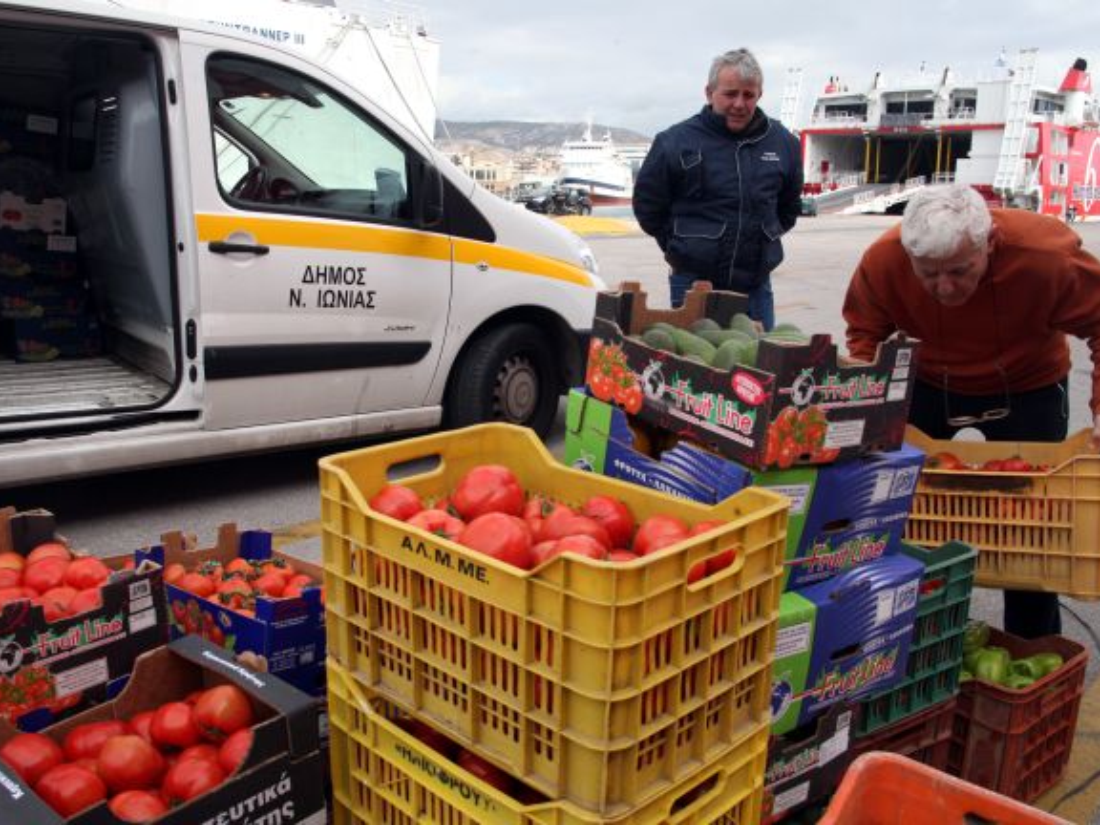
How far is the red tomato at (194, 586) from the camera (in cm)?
286.9
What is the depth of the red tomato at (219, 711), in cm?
213.5
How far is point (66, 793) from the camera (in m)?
1.957
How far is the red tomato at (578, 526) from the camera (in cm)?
210.4
